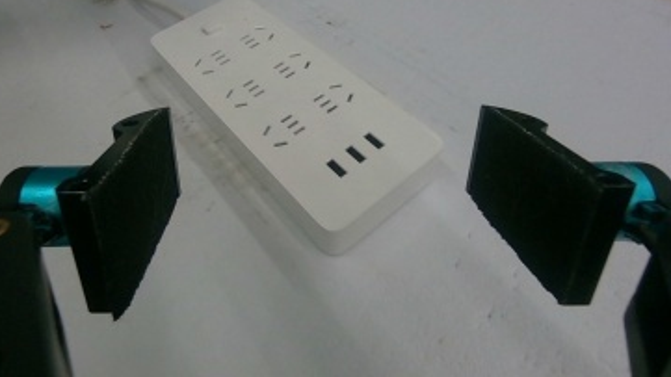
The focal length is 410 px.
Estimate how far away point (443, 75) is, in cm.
29.2
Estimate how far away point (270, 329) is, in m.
0.20
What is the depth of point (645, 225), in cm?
7.5
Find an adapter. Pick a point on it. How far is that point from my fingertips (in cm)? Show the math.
Where the fingertips would meet: at (323, 177), depth ≈ 11.2 cm
Adapter: at (339, 153), depth ≈ 22.3 cm
Forward = object depth − fingertip depth = 22.3 − 11.2 = 11.1 cm
Right of the fingertips ≈ 1.8 cm
Down from the fingertips ≈ -0.7 cm
Distance = √(forward² + right² + down²) = √(11.1² + 1.8² + (-0.7)²) = 11.3 cm
